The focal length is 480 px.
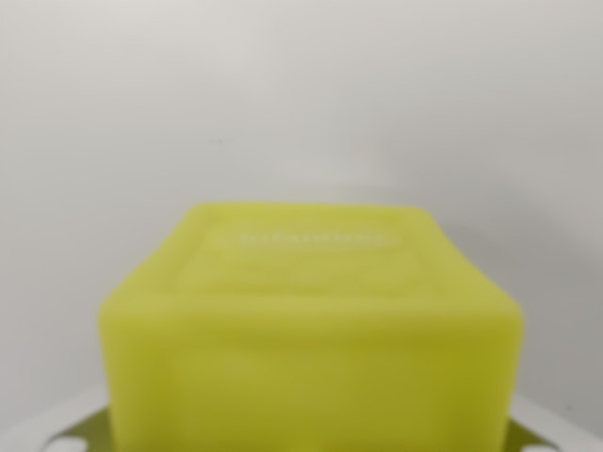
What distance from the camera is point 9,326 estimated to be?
6.05 inches

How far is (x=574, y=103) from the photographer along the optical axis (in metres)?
0.132

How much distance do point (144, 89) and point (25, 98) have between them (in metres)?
0.034

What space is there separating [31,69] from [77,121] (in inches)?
0.71

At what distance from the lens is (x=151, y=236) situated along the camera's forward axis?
0.475ft

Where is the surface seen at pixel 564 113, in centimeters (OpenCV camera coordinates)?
(7.1, -3.2, 13.3)

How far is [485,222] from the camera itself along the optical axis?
0.466 ft

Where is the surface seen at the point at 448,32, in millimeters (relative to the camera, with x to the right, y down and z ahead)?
(37, -52, 128)

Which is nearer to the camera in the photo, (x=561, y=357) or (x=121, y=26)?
(x=121, y=26)

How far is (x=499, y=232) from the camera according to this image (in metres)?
0.143

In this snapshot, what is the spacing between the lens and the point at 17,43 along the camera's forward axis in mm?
130

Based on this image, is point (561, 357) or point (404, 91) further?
point (561, 357)

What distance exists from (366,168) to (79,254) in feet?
0.299

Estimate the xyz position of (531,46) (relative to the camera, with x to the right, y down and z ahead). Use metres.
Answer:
(0.060, -0.048, 0.128)

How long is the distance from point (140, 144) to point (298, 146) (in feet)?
0.148

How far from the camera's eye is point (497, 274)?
146mm

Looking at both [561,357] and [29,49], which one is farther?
[561,357]

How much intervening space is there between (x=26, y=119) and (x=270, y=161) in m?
0.070

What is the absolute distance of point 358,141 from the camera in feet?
0.446

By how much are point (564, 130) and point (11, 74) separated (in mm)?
154

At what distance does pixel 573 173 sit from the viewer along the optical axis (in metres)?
0.138
